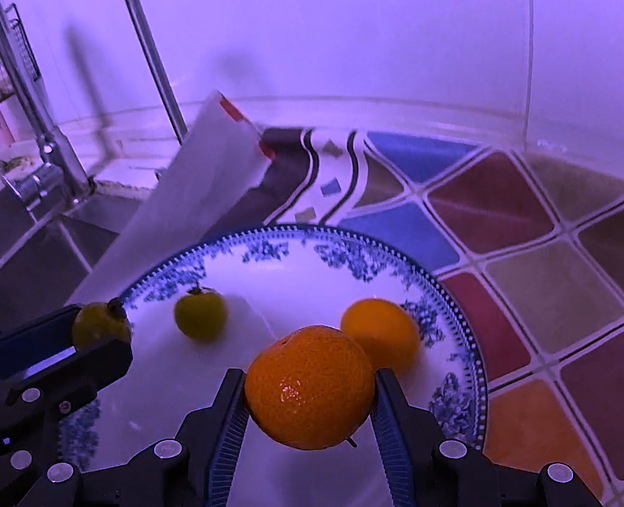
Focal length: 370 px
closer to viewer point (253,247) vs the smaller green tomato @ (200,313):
the smaller green tomato @ (200,313)
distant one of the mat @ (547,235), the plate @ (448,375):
the mat
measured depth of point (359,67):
9.7 in
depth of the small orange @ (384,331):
5.9 in
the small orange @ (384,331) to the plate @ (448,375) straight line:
1.4 in
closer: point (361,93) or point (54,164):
point (361,93)
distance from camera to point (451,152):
8.8 in
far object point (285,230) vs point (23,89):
point (23,89)
